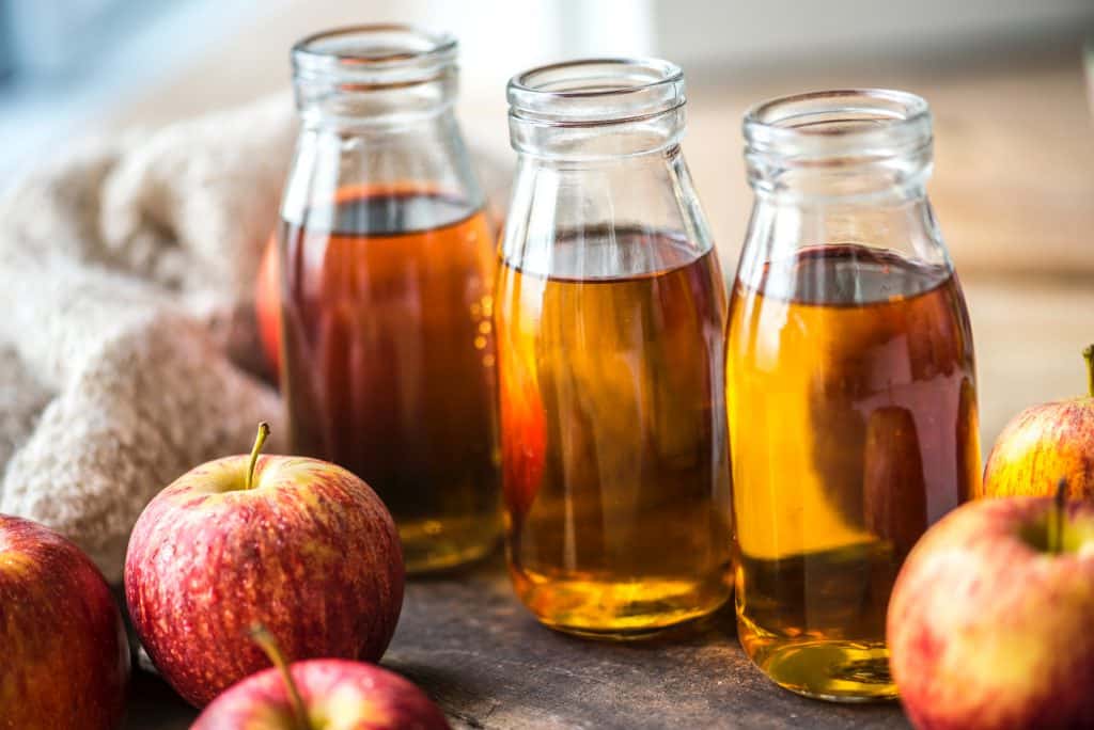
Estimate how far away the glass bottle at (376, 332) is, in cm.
69.7
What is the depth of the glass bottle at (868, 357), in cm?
59.4
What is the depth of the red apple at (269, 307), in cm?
81.6
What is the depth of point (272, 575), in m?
0.602
